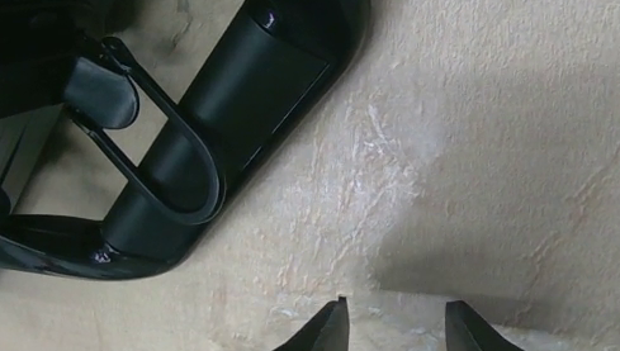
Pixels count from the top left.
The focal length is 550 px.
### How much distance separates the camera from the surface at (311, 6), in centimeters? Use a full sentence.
The range from the camera to the surface at (311, 6) is 11.6 centimeters.

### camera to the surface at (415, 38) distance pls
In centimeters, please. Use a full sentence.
The camera sees the surface at (415, 38) at a depth of 12.8 centimeters.

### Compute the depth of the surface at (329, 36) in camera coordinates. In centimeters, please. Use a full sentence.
The surface at (329, 36) appears at a camera distance of 12.1 centimeters.

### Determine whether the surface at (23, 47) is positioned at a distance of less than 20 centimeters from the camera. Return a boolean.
True

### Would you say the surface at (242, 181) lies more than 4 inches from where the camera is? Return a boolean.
True

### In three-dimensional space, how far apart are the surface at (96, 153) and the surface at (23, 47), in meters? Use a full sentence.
The surface at (96, 153) and the surface at (23, 47) are 0.073 meters apart.

